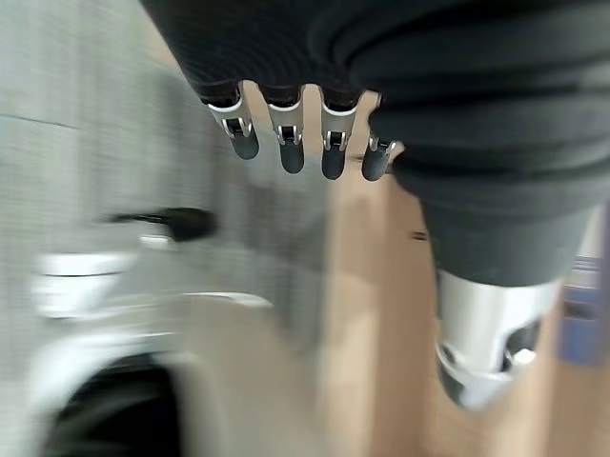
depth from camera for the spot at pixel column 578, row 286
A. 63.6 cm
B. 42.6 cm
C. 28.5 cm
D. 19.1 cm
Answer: B.
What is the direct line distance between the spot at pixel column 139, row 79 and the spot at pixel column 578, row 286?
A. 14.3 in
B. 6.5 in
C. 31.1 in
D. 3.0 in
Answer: C.
